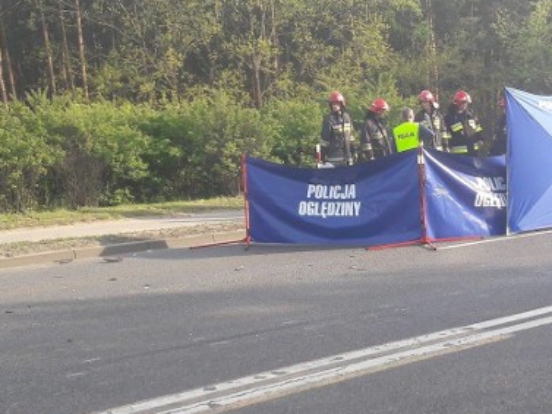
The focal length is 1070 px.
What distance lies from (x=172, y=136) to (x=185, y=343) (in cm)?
1570

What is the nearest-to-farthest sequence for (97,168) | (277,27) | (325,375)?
(325,375), (97,168), (277,27)

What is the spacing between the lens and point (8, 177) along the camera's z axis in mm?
20317

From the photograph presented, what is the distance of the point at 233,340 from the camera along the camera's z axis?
27.8 feet

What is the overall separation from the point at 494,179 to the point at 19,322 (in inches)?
305

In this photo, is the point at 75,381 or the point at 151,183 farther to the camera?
the point at 151,183

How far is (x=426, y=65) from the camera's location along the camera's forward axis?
2372 inches

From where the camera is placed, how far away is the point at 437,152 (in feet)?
48.5

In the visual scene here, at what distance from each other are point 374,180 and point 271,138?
9.19 meters

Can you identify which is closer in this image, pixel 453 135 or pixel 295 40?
pixel 453 135

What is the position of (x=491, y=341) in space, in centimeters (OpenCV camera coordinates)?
(161, 101, 792)

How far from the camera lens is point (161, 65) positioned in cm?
4828

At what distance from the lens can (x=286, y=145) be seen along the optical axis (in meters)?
24.7

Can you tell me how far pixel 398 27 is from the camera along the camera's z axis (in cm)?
6020

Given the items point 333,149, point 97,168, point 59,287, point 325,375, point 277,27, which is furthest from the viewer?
point 277,27

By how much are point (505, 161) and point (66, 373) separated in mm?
9096

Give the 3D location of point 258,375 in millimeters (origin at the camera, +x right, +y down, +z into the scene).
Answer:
(-117, 1127, 7158)

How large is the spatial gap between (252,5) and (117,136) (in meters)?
26.8

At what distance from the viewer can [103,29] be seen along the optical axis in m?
51.5

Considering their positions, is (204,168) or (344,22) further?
(344,22)

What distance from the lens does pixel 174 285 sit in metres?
11.9

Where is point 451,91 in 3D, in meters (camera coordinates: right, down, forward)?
(10.43, -6.87, 63.30)

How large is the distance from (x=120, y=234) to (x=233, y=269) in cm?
408
